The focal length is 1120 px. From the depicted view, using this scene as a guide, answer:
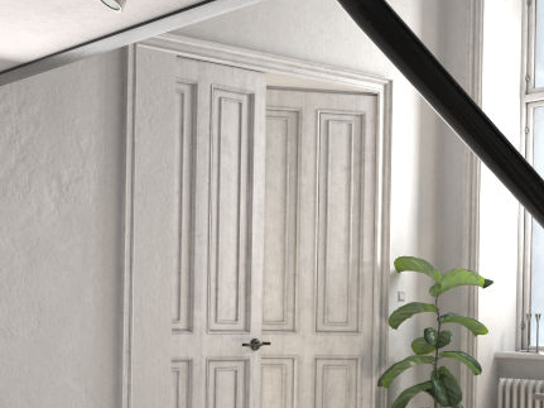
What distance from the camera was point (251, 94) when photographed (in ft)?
25.1

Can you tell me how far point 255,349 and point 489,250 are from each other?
7.04 ft

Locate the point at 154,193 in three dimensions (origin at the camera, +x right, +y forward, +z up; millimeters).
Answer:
(-731, 7005, 65)

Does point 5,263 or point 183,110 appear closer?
point 5,263

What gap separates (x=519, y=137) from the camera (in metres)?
8.96

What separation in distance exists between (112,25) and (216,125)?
7.78ft

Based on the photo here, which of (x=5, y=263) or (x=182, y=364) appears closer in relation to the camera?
(x=5, y=263)

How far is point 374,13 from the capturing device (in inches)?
31.1

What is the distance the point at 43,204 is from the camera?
6447 millimetres

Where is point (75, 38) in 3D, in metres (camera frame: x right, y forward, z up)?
(-0.93, 5.32, 0.78)

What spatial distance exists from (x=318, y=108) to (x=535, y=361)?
245 centimetres

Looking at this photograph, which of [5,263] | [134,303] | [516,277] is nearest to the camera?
[5,263]

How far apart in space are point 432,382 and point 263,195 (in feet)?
6.18

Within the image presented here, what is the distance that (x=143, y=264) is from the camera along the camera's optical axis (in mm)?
6902

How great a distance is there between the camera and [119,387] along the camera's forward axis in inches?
263

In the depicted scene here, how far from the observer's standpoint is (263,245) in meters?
7.62

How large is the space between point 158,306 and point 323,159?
196 centimetres

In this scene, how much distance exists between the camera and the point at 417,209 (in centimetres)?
867

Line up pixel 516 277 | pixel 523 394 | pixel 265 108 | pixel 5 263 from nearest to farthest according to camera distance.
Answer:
pixel 5 263 → pixel 265 108 → pixel 523 394 → pixel 516 277

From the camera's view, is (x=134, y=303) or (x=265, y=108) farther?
(x=265, y=108)

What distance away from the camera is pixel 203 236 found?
7273 millimetres

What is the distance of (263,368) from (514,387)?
6.06 ft

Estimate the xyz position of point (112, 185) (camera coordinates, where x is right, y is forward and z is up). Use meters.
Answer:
(-0.96, 6.79, 0.12)
